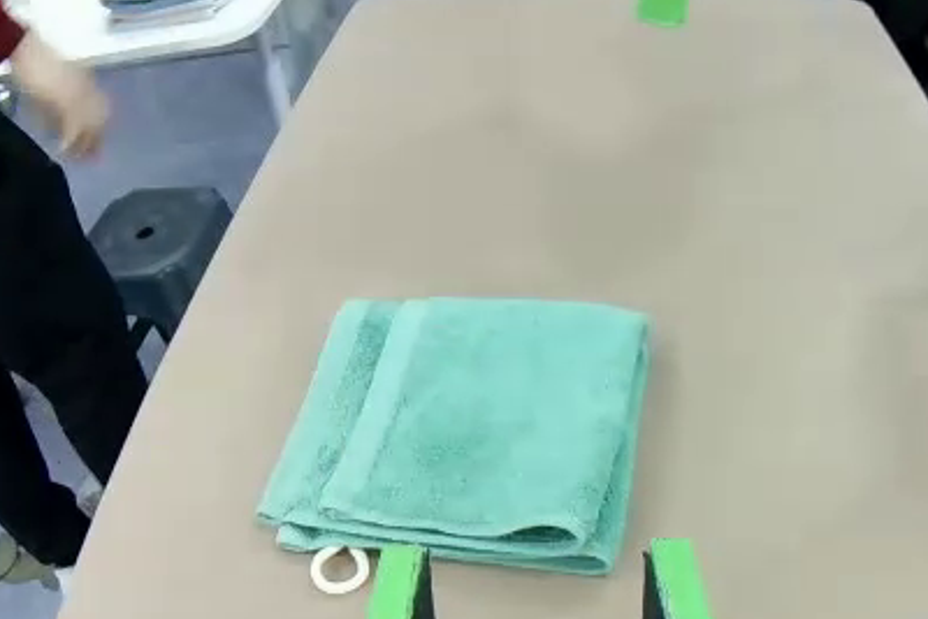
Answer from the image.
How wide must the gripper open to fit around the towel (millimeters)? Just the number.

198

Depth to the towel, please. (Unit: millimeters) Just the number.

474

